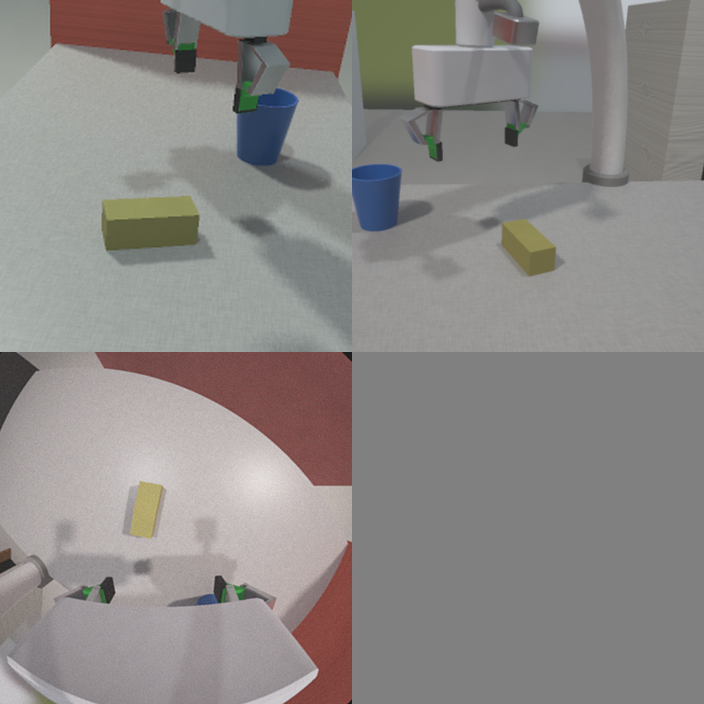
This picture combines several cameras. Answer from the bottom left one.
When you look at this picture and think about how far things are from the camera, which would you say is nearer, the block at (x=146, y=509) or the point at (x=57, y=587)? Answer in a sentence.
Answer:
The block at (x=146, y=509) is the nearer one.
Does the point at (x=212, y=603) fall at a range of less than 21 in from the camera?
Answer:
yes
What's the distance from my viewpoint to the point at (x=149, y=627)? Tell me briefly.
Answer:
About 2.3 in from the camera.
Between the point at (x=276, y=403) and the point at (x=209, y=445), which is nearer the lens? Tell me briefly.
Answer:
Closer: the point at (x=209, y=445)
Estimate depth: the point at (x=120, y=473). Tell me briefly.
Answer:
Roughly 9.6 in from the viewpoint.
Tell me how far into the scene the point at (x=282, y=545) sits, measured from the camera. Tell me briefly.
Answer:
Looks like 10.7 in.
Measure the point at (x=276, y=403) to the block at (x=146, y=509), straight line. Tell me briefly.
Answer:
Approximately 21.7 in.
